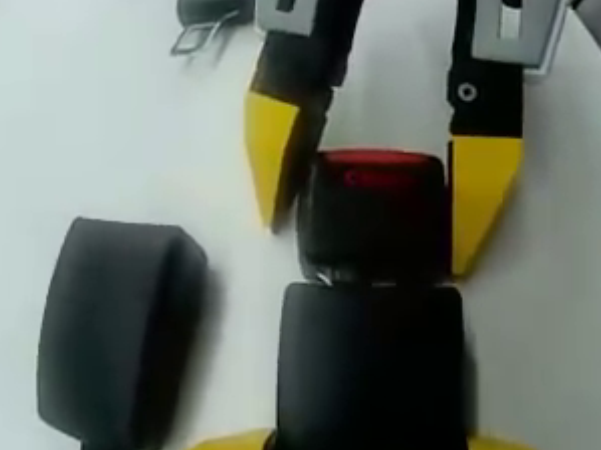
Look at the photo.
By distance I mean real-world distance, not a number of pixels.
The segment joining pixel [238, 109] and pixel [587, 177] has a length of 169 mm.
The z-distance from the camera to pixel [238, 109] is 203 mm.
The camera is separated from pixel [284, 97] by 144 mm.
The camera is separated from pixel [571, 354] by 124 mm.
